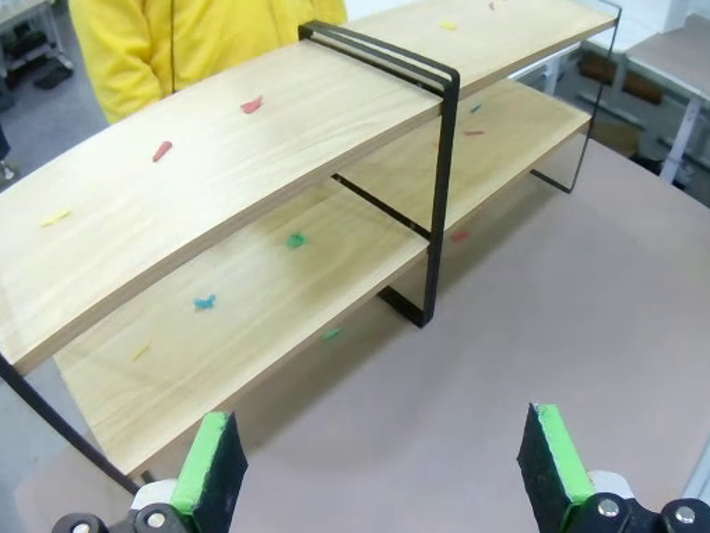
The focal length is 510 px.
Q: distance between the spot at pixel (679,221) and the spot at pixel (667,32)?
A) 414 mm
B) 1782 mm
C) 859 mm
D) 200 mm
C)
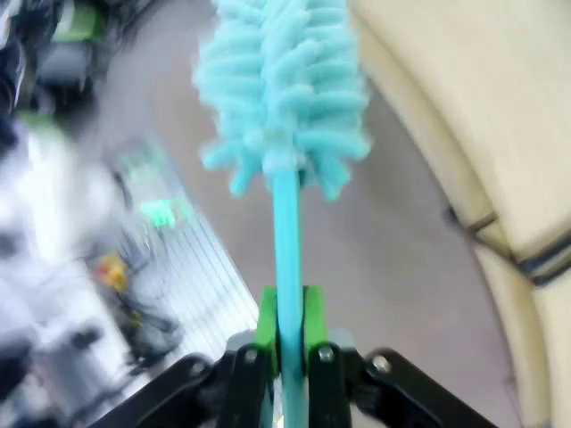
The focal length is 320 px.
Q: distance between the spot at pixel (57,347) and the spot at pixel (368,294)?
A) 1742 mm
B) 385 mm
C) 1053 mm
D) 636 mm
C)
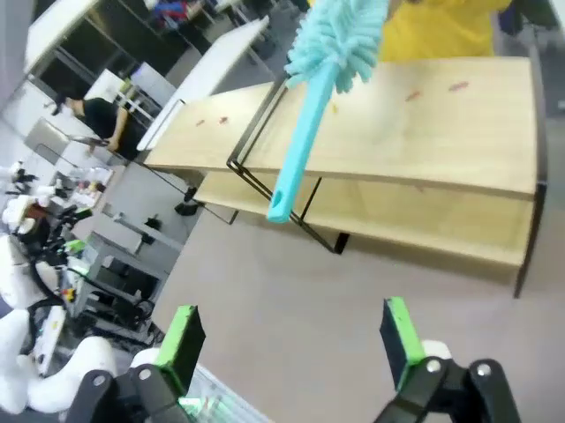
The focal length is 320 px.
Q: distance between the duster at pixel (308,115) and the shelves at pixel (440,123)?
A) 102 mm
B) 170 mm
B)
